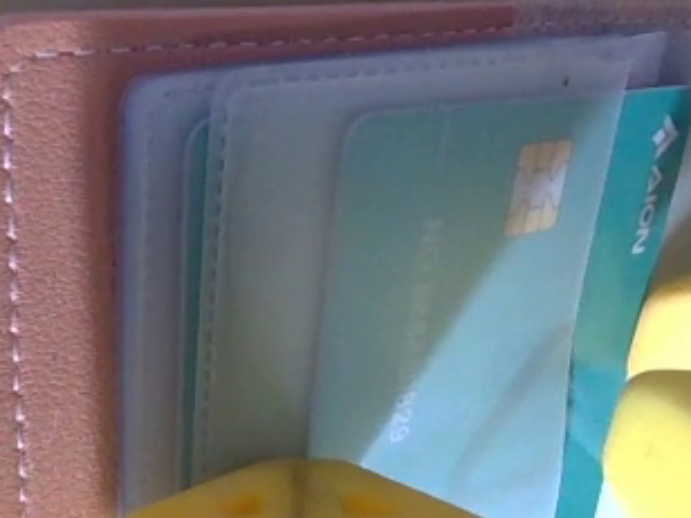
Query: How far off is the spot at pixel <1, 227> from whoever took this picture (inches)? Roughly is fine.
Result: 3 inches, roughly.
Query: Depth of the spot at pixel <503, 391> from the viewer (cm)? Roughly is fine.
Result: It's about 11 centimetres away.
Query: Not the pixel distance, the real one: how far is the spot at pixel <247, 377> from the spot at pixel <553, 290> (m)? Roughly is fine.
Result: Just about 0.04 metres.
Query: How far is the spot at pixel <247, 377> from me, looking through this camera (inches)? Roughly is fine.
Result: 3 inches from the camera.
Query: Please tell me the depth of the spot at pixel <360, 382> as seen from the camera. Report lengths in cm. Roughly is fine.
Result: Close to 10 centimetres.
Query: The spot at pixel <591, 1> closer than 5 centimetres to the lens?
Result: No.
